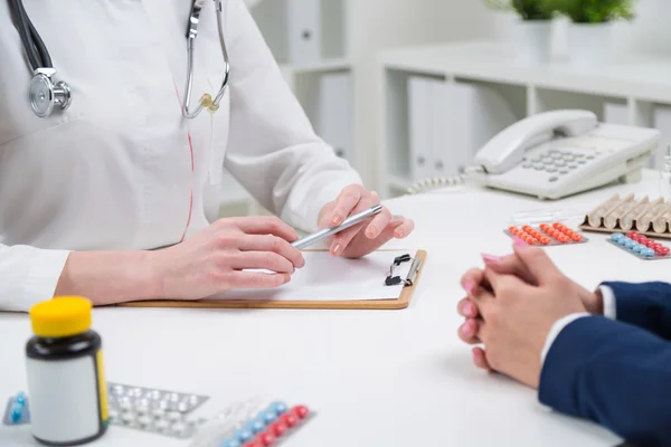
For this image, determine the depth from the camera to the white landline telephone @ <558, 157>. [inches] 73.6
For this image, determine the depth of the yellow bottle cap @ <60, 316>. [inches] 43.1
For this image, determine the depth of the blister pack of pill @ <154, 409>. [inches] 46.2
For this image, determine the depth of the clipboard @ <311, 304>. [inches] 54.6
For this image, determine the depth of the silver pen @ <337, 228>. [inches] 58.7
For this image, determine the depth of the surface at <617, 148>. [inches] 72.6
